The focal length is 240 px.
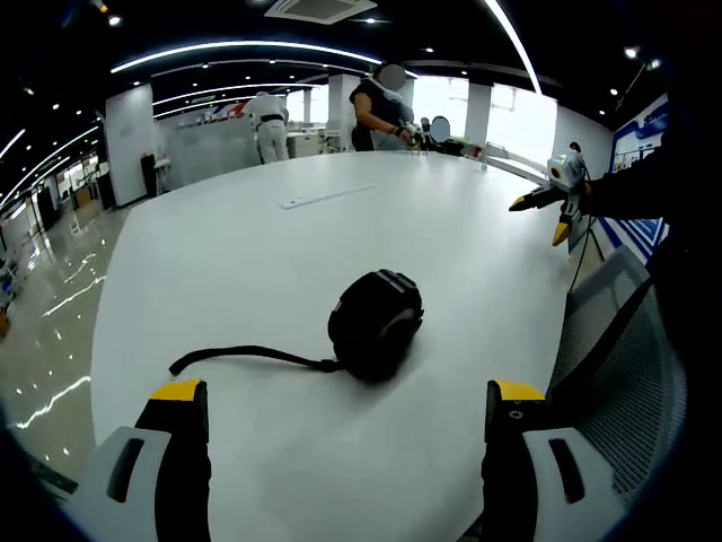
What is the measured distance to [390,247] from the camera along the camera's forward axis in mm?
416

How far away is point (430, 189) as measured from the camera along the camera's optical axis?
2.473ft

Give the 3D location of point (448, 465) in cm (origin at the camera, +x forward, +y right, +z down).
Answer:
(14.4, 7.9, 16.3)

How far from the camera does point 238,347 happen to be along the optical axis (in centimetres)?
20.8

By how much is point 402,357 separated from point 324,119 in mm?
6897

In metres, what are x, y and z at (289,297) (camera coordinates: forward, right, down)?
(0.301, -0.087, 0.029)

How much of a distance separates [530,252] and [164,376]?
2.291 feet

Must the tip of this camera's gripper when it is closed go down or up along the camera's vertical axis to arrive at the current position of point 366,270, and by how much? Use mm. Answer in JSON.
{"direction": "up", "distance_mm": 66}

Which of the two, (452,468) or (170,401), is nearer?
(170,401)

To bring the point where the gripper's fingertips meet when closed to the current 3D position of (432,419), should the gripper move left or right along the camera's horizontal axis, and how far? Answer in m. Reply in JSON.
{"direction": "right", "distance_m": 0.067}

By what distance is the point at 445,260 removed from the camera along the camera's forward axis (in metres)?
0.393

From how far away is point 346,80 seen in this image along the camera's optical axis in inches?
179.62

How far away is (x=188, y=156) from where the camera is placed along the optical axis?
79.5 cm

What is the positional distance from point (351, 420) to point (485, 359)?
165mm

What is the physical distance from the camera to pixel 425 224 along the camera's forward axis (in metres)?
0.509

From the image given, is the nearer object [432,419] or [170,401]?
[170,401]

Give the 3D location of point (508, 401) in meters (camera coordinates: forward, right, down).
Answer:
(0.077, 0.066, 0.054)

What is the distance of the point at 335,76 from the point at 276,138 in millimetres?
4248

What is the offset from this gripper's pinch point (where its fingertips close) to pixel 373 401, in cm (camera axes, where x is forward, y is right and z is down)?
(8.1, 1.3, 5.7)

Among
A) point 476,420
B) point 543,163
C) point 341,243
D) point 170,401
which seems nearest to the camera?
point 170,401

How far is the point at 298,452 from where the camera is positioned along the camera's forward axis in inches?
5.98

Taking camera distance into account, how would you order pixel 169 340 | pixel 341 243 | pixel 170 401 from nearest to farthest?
1. pixel 170 401
2. pixel 169 340
3. pixel 341 243

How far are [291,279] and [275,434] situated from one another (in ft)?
0.702

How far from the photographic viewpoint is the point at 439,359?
23.6cm

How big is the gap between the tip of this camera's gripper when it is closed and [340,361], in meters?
0.107

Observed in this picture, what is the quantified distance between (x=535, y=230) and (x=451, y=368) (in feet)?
1.989

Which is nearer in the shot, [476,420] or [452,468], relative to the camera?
[452,468]
